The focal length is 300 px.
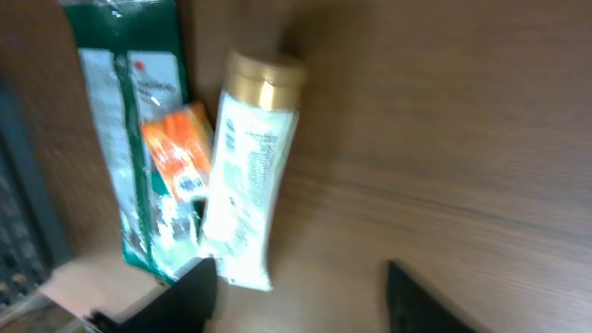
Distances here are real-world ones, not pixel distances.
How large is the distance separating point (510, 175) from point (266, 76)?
0.483 feet

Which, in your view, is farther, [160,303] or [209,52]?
[209,52]

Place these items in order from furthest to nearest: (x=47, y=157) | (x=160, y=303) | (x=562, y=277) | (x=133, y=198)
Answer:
(x=47, y=157)
(x=133, y=198)
(x=562, y=277)
(x=160, y=303)

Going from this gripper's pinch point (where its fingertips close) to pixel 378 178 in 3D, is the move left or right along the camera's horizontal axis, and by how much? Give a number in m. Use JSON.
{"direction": "right", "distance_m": 0.058}

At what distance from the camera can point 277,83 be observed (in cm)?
17.4

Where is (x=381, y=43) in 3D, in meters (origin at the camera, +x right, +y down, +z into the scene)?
(0.052, -0.072, 0.177)

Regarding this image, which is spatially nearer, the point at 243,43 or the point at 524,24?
the point at 524,24

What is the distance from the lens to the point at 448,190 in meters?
0.184

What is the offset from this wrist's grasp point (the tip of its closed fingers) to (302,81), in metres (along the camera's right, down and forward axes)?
(0.006, -0.086, 0.090)

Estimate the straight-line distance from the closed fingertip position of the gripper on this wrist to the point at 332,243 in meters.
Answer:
0.150

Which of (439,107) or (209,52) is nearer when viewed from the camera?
(439,107)

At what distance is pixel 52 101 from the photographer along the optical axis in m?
0.387

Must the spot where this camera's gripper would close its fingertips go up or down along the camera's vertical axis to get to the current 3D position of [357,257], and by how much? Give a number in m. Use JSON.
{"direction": "down", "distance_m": 0.037}

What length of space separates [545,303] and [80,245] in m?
0.594

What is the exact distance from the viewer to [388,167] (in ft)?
0.651

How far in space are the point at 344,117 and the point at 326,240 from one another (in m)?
0.101

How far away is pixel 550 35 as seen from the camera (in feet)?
0.462

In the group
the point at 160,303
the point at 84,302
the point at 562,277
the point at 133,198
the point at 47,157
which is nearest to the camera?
the point at 160,303

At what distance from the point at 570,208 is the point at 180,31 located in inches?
11.16

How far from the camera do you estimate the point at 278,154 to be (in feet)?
0.645

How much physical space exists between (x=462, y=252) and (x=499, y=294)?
0.034 metres

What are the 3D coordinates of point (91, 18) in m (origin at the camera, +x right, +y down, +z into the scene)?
(-0.188, -0.136, 0.276)

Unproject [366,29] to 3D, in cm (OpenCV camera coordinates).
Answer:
(4.4, -8.1, 17.8)

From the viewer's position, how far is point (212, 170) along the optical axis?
0.753ft

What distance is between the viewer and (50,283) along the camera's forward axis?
635mm

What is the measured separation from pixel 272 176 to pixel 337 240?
78 mm

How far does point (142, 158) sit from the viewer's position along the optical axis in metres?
0.304
